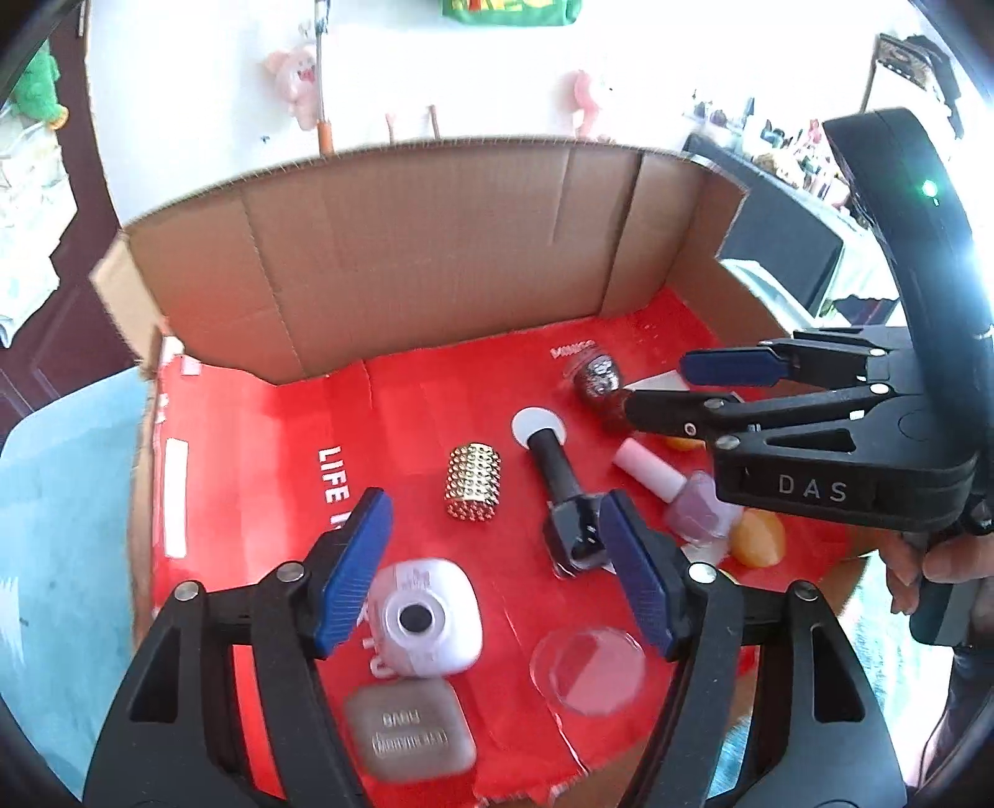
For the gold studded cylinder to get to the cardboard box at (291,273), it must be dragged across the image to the left.
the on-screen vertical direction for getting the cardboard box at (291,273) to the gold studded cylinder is down
